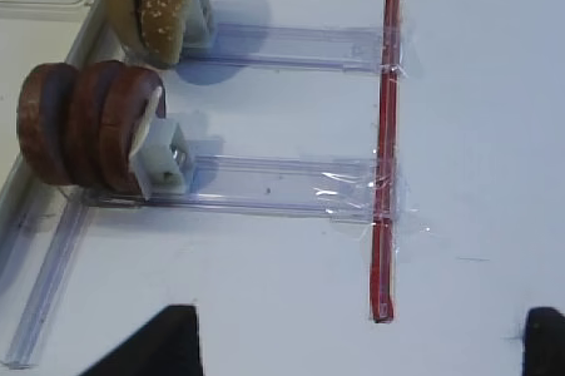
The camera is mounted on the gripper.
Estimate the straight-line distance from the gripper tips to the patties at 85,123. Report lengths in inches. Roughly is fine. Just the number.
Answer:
8
